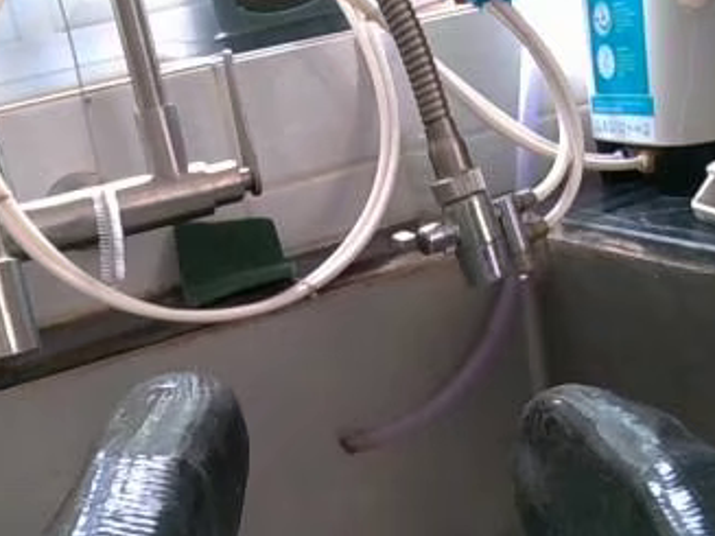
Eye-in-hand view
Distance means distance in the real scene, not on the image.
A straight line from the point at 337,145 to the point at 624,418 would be 47.9 centimetres long.
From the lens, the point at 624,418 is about 8.1 centimetres away.
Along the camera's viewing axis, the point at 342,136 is 55.1 centimetres out.
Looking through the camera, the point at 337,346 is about 50.4 centimetres away.
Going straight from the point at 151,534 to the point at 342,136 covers 49.9 centimetres.
